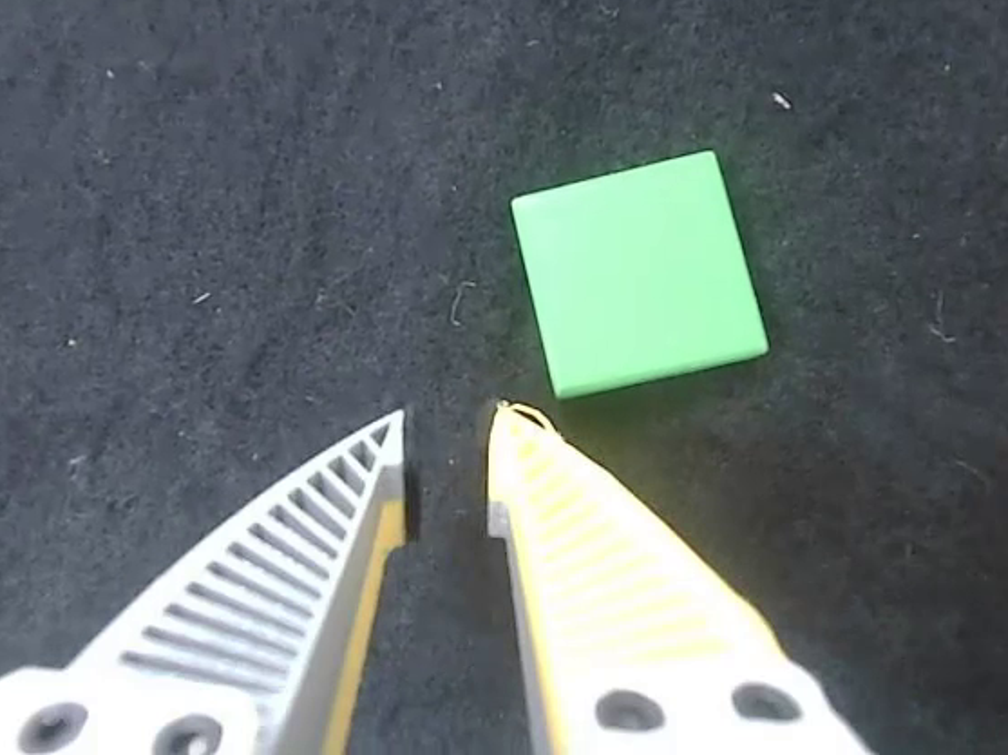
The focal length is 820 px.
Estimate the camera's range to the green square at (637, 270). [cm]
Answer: 13.6 centimeters
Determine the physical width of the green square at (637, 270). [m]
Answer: 0.035 meters
